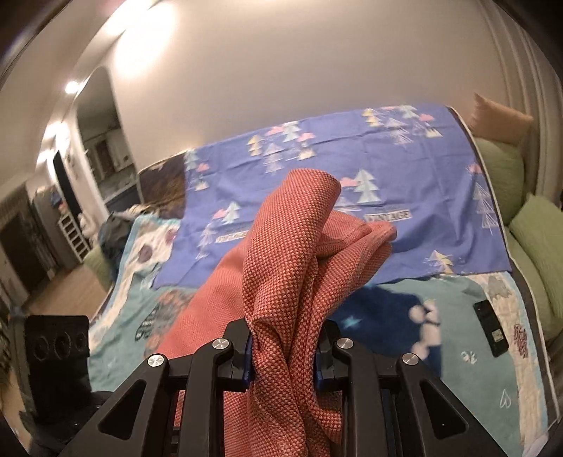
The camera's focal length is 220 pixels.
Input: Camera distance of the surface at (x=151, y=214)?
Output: That's 108.7 cm.
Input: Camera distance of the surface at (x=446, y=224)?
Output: That's 56.9 cm.
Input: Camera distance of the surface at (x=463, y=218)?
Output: That's 55.2 cm.
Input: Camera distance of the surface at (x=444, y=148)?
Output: That's 63.5 cm.
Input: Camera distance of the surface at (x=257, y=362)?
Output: That's 7.7 cm.
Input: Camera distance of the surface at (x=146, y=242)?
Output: That's 99.4 cm.
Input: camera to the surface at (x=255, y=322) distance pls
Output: The camera is 8.5 cm from the surface at (x=255, y=322).
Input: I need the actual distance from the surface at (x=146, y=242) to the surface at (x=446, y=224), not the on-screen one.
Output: 134.1 cm or so.
